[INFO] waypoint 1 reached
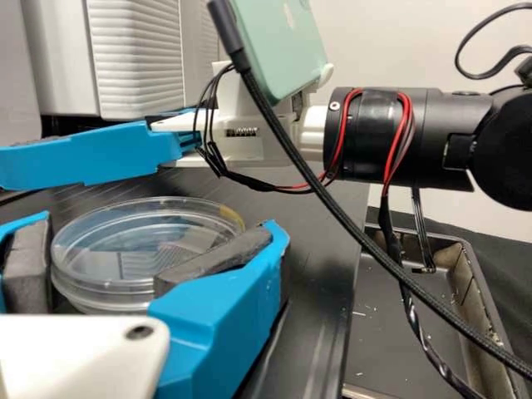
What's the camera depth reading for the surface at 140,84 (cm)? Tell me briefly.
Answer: 38.2 centimetres from the camera.
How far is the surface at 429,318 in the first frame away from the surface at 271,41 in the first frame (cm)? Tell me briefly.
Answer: roughly 36.0 centimetres
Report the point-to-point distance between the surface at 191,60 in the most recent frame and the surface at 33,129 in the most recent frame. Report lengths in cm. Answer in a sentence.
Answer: The distance is about 23.0 centimetres.
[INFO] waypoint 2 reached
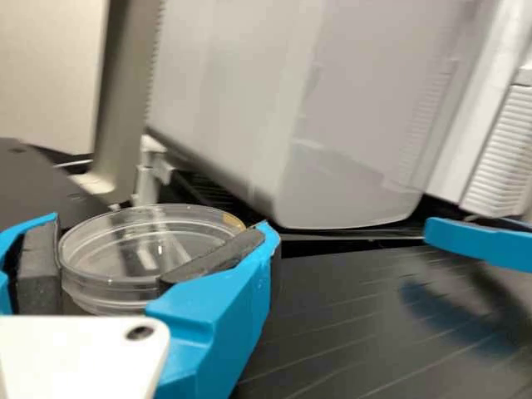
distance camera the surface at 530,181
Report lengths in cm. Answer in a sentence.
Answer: It's roughly 50.7 centimetres from the lens.
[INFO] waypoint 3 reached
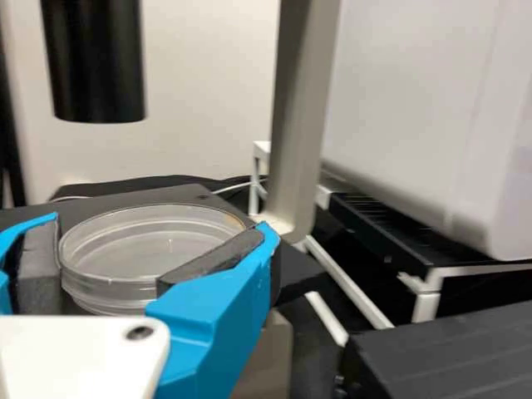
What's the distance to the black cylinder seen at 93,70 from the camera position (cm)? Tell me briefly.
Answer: 16.6 centimetres or so.
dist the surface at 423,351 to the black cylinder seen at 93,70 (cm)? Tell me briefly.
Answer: Roughly 20.3 centimetres in a straight line.
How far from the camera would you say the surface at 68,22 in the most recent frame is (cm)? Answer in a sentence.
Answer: It's about 15.6 centimetres away.
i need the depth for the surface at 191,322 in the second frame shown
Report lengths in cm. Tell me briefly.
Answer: Looks like 7.8 centimetres.
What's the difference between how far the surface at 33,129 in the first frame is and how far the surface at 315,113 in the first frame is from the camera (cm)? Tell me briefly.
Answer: Roughly 12.6 centimetres.
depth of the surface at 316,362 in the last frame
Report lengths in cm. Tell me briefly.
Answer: Looks like 38.2 centimetres.
